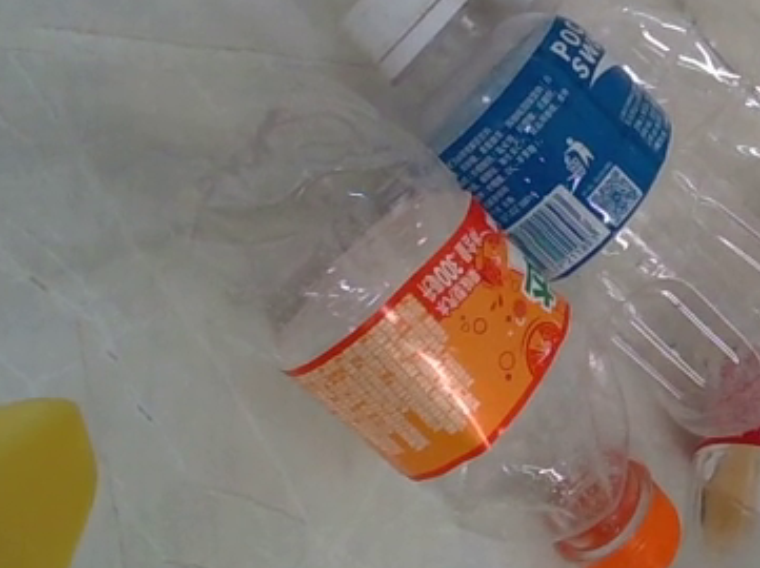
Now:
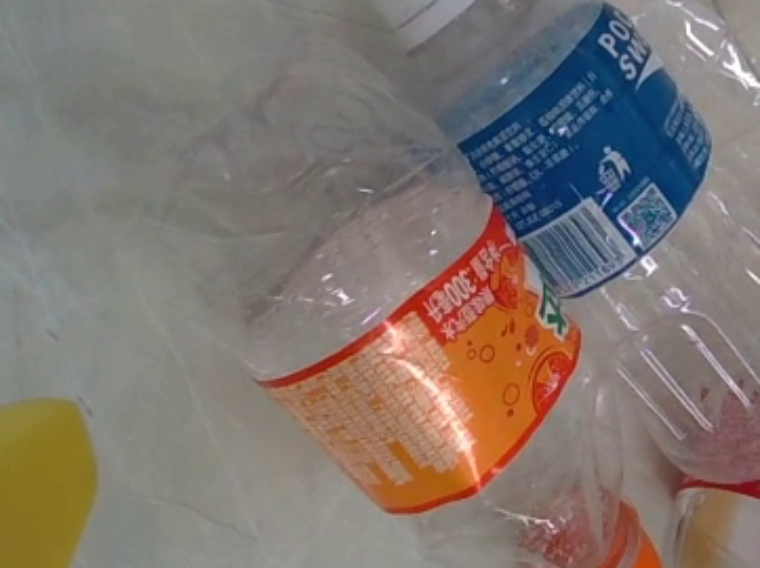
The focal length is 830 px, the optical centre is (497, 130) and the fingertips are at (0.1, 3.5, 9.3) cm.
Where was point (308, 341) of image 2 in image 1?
[322, 329]
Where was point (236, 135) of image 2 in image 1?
[245, 162]
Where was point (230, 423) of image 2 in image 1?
[272, 420]
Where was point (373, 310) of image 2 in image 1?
[374, 295]
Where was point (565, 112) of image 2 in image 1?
[527, 113]
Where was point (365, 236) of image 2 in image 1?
[360, 233]
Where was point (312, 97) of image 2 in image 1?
[303, 122]
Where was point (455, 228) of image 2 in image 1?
[438, 219]
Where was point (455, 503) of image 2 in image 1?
[469, 462]
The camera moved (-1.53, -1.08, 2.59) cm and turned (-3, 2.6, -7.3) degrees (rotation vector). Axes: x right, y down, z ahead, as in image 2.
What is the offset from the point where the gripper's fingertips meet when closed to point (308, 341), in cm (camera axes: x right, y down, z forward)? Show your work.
In image 1: (322, 329)
Lens distortion: small
With the camera's turn undone = (322, 329) rotated by (3, -2.6, 7.3) degrees = (263, 260)
Disparity in y = 260 - 341 = -81 px
Pixels from centre = 260 - 130 = 130 px
Depth = (focal length * move down - pixels from centre * move ahead) / disparity = (830 * (-1.08) - 130 * 2.59) / (-81) = (-896.4 - 336.7) / (-81) = -1233.1 / (-81) = 15.2 cm
Right of the camera = (x - centre x) * depth / focal length = (308 - 497) * 15.2 / 830 = -3.5 cm
Down from the camera = (y - centre y) * depth / focal length = (341 - 130) * 15.2 / 830 = 3.9 cm
From the fingertips = (right, down, depth) - fingertips = (-3.5, 3.9, 15.2) - (0.1, 3.5, 9.3) = (-3.6, 0.4, 5.9) cm
Is that point where the fingertips would close? no
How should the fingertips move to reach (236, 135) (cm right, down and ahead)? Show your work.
In image 1: (245, 162)
Lens distortion: small
With the camera's turn undone = (245, 162) rotated by (3, -2.6, 7.3) degrees = (204, 84)
Disparity in y = 84 - 135 = -51 px
Pixels from centre = 84 - 130 = -46 px
Depth = (focal length * move down - pixels from centre * move ahead) / disparity = (830 * (-1.08) - (-46) * 2.59) / (-51) = (-896.4 - (-119.14)) / (-51) = -777.26 / (-51) = 15.2 cm
Right of the camera = (x - centre x) * depth / focal length = (236 - 497) * 15.2 / 830 = -4.8 cm
Down from the camera = (y - centre y) * depth / focal length = (135 - 130) * 15.2 / 830 = 0.1 cm
From the fingertips = (right, down, depth) - fingertips = (-4.8, 0.1, 15.2) - (0.1, 3.5, 9.3) = (-4.9, -3.4, 5.9) cm
Is that point where the fingertips would close? no
